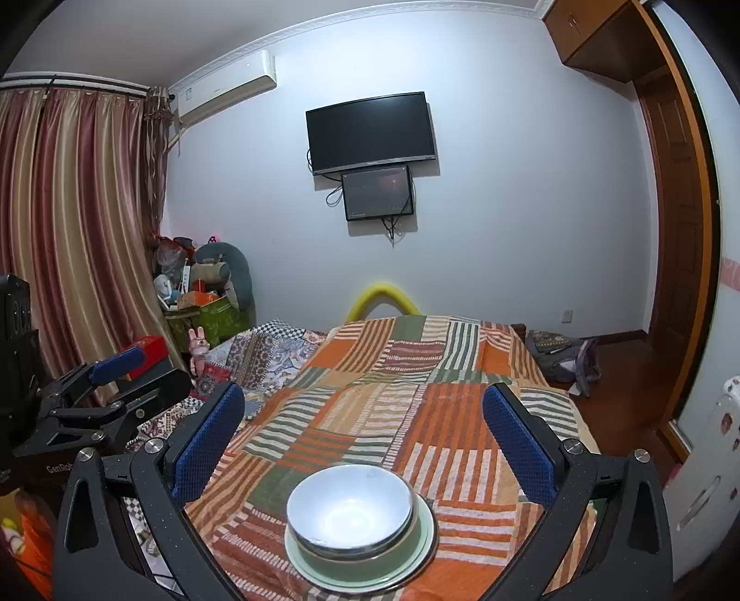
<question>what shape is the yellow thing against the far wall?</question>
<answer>It's a curved arch, like an upside-down U.</answer>
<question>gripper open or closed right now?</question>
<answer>Open, jaws wide apart</answer>
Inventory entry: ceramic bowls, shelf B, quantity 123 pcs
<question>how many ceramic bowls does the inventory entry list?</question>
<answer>The entry lists 123 pcs of ceramic bowls.</answer>
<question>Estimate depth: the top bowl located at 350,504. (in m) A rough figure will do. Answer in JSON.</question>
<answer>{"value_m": 0.3}</answer>
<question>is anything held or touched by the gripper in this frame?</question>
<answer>No, there's nothing between the jaws and they don't appear to be touching anything.</answer>
